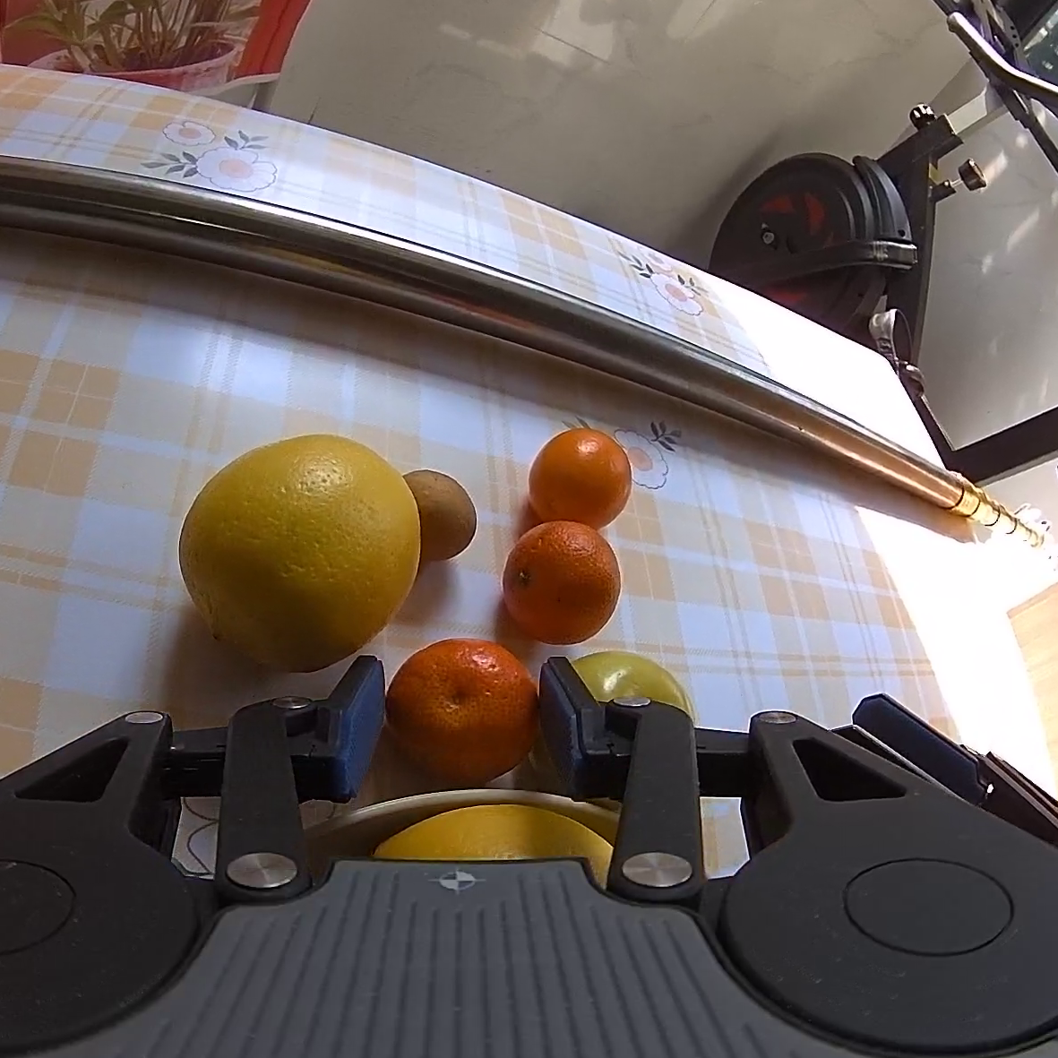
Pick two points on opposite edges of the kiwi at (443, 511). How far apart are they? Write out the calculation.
Physical span ≈ 2.6 cm
Edges: (435, 471), (453, 556)
Apparent span = √((453 - 435)² + (556 - 471)²) = 87 px
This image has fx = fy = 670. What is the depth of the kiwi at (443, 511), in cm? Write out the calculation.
Distance from the camera = focal length · physical span / apparent span = 670 · 2.6 / 87 = 20.0 cm
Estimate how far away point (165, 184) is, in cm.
20.8
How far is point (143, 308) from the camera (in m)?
0.211
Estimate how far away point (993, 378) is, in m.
0.942
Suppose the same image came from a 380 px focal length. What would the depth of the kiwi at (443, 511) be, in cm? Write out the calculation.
Distance from the camera = focal length · physical span / apparent span = 380 · 2.6 / 87 = 11.4 cm
